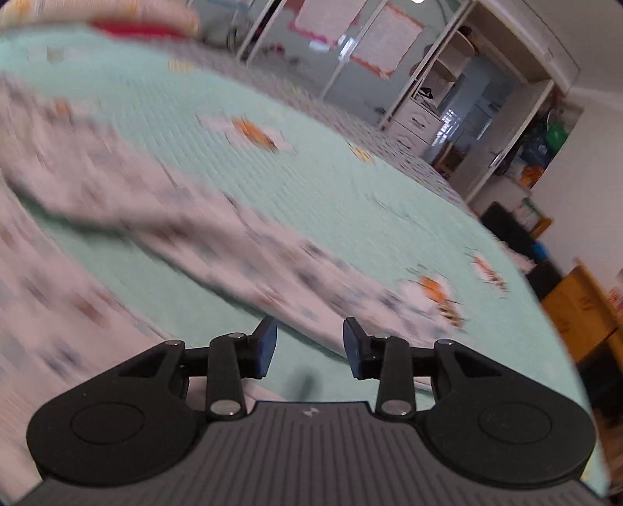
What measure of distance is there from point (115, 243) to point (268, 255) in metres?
0.120

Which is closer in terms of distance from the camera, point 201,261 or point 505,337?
point 201,261

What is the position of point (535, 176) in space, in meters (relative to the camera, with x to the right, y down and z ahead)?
(2.002, -0.708, 1.983)

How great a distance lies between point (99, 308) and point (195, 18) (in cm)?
178.6

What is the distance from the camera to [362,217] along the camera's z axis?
411 mm

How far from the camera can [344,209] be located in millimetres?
401

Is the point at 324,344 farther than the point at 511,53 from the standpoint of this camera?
No

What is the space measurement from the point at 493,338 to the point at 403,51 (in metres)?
2.367

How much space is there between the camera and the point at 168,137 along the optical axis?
312mm

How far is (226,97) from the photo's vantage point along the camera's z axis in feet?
1.848

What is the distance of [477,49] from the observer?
71.83 inches

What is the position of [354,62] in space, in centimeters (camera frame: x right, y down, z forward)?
(32.5, -154.3, 194.2)

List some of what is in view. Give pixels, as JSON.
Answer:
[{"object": "trousers", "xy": [163, 210]}]

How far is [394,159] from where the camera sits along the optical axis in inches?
39.62

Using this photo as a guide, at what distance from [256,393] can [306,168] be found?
373mm

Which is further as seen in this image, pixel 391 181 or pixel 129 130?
pixel 391 181

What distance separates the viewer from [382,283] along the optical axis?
30.1 cm

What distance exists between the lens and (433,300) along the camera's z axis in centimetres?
33.3
